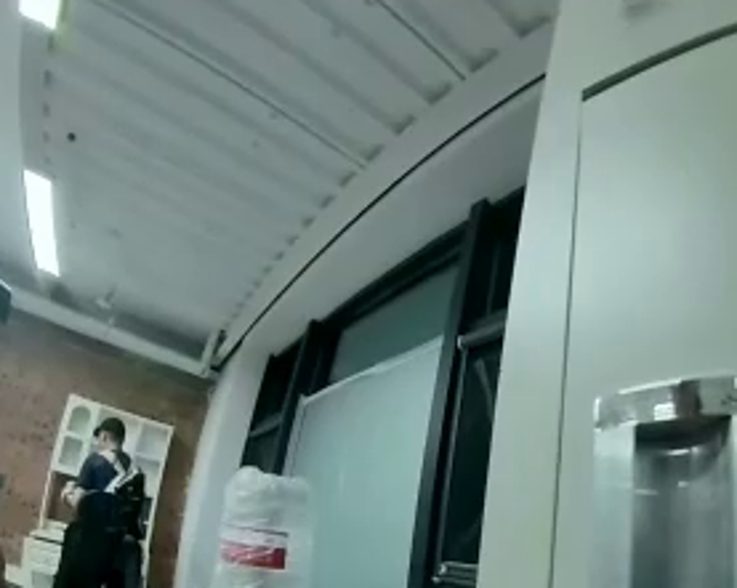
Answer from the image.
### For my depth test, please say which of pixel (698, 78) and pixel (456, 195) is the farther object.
Pixel (456, 195).

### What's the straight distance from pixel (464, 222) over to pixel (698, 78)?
1.90 metres.

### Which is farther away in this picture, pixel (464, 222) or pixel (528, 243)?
Pixel (464, 222).

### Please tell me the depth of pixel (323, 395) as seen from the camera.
2.65 metres.

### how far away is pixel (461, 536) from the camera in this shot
1.09 metres.

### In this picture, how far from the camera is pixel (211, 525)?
3.12 metres.

